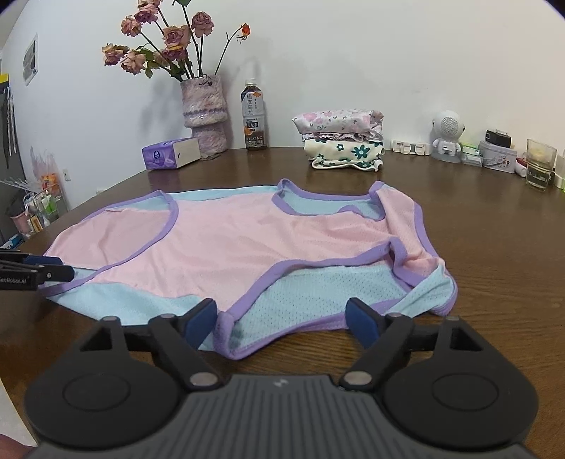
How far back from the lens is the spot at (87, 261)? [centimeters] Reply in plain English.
The distance between the lens and the spot at (87, 261) is 26.8 centimeters.

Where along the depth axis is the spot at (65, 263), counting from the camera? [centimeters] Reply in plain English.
The spot at (65, 263) lies at roughly 26.6 centimeters from the camera.

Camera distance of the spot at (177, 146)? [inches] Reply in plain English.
The range from the camera to the spot at (177, 146) is 23.8 inches.

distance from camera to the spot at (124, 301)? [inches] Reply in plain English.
The camera sees the spot at (124, 301) at a depth of 7.8 inches.

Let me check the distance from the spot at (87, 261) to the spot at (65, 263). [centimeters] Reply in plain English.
Straight-line distance, the spot at (87, 261) to the spot at (65, 263): 4.6 centimeters.

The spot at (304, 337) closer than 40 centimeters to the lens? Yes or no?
Yes

